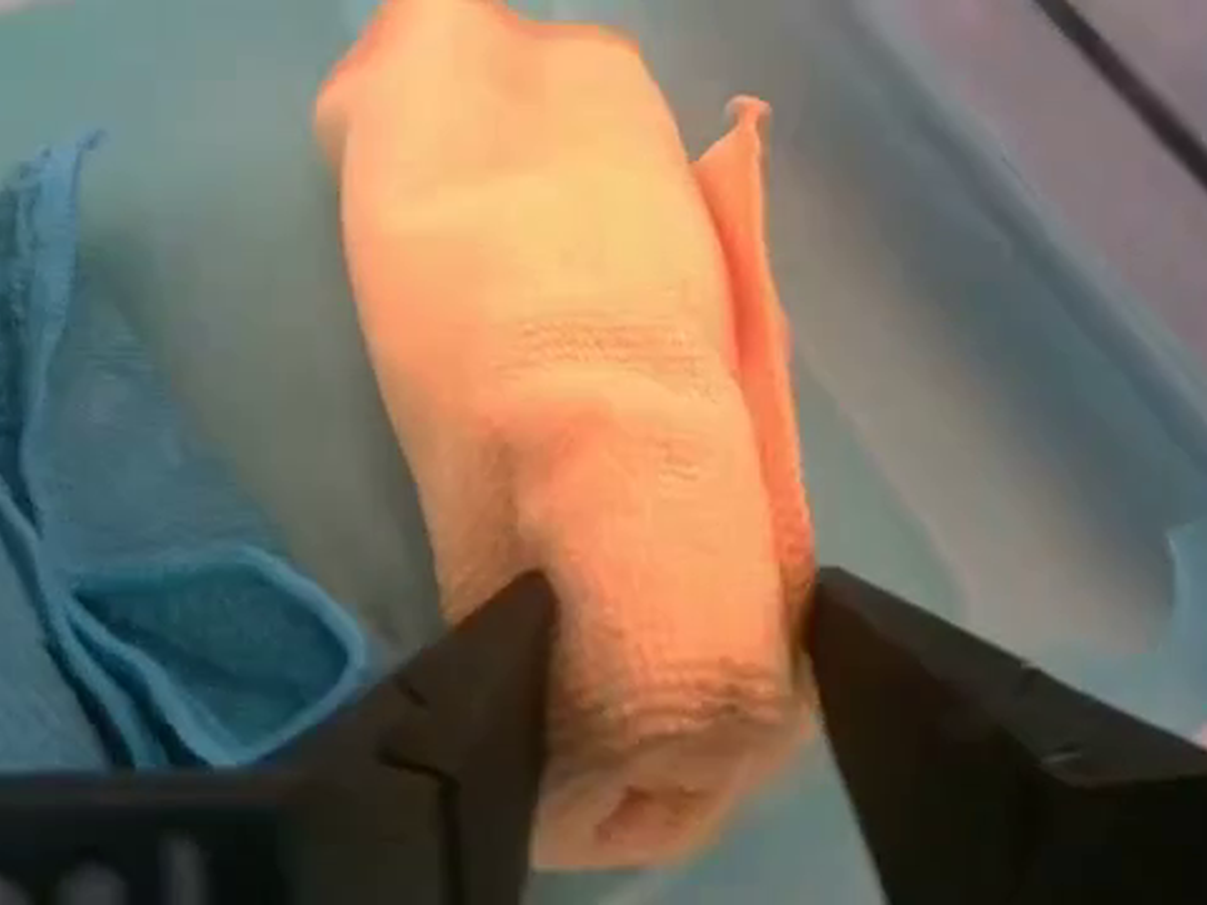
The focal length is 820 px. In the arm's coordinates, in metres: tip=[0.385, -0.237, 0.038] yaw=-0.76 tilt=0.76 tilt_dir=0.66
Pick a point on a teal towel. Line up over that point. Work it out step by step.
Teal towel: at (33, 504)
Going straight down, the gripper lands at: (680, 594)
Offset right in the picture: about -0.099 m
Offset up in the picture: about 0.017 m
Picture right, in the arm's axes = (cos(yaw), sin(yaw)) = (cos(-0.76), sin(-0.76)) = (0.725, -0.689)
Picture up, in the arm's axes = (-sin(yaw), cos(yaw)) = (0.689, 0.725)
Move = offset right * picture right + offset up * picture up = -0.099 * (0.725, -0.689) + 0.017 * (0.689, 0.725) = (-0.060, 0.081) m
New position = tip + move = (0.385, -0.237) + (-0.060, 0.081) = (0.325, -0.156) m
Length of the move = sqrt((-0.060)^2 + 0.081^2) = 0.101 m
Lined up to begin with (within 0.02 m)? 0.101 >= 0.02, so no
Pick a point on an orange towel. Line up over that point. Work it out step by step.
Orange towel: at (577, 453)
Going straight down, the gripper lands at: (680, 594)
Offset right in the picture: about -0.015 m
Offset up in the picture: about 0.015 m
Picture right, in the arm's axes = (cos(yaw), sin(yaw)) = (cos(-0.76), sin(-0.76)) = (0.725, -0.689)
Picture up, in the arm's axes = (-sin(yaw), cos(yaw)) = (0.689, 0.725)
Move = offset right * picture right + offset up * picture up = -0.015 * (0.725, -0.689) + 0.015 * (0.689, 0.725) = (-0.001, 0.021) m
New position = tip + move = (0.385, -0.237) + (-0.001, 0.021) = (0.384, -0.216) m
Length of the move = sqrt((-0.001)^2 + 0.021^2) = 0.021 m
Lined up to begin with (within 0.02 m)? 0.021 >= 0.02, so no
